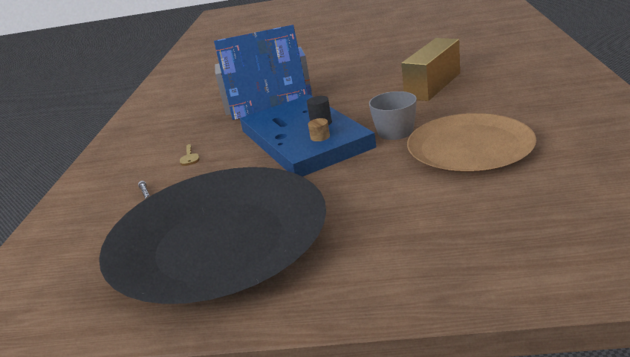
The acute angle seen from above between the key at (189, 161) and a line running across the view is 77 deg.
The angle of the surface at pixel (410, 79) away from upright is 0 deg.
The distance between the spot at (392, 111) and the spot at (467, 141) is 9.0 centimeters.
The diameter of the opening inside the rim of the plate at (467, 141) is 13.3 centimeters.
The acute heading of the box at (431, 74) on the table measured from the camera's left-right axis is 54 deg.
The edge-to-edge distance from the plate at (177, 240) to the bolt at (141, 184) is 3.3 centimeters.
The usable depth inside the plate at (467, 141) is 0.7 centimeters.
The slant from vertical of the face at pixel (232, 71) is 17 deg.
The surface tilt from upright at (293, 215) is 68 deg.
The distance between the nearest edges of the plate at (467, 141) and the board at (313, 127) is 3.7 centimeters.
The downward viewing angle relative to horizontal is 30 deg.
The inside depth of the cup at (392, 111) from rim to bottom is 3.6 centimeters.
